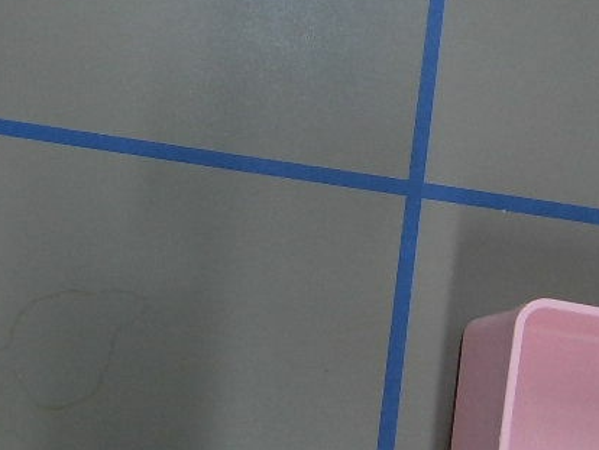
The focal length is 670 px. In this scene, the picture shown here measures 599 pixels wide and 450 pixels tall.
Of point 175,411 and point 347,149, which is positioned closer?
point 175,411

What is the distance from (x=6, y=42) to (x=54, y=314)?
17.7 centimetres

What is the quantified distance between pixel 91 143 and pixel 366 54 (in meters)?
0.186

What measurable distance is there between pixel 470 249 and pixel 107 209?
0.227 m

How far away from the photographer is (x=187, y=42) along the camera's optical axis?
42.5 centimetres

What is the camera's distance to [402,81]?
17.07 inches

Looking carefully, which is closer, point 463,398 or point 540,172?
point 463,398

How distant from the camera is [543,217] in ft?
1.410

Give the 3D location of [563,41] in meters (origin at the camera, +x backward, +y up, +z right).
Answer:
(-0.446, 0.121, 0.173)

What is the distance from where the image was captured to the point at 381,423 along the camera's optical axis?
1.333 ft

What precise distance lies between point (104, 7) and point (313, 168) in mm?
172

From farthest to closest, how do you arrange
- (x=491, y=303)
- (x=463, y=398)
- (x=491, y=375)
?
(x=491, y=303) → (x=463, y=398) → (x=491, y=375)

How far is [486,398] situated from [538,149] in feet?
0.561

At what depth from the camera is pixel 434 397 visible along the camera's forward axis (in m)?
0.411

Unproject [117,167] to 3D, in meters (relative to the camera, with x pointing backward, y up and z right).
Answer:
(-0.412, 0.036, -0.114)

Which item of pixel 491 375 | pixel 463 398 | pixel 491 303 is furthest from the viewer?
pixel 491 303

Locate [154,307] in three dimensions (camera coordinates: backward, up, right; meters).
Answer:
(-0.404, -0.050, -0.088)

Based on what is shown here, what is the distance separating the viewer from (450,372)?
1.355ft

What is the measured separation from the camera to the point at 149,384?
398 mm

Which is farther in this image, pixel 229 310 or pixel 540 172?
pixel 540 172

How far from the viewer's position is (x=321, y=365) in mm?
408

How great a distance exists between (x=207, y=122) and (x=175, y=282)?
4.06 inches

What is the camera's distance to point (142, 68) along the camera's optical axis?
1.381 ft
